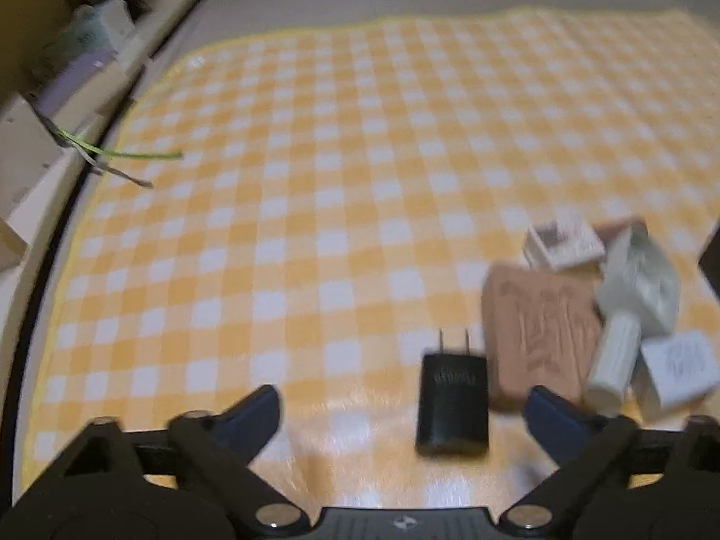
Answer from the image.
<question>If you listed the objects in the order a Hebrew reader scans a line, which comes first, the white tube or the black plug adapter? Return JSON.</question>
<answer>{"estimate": "the white tube"}</answer>
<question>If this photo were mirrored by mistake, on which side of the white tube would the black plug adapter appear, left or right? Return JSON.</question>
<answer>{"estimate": "right"}</answer>
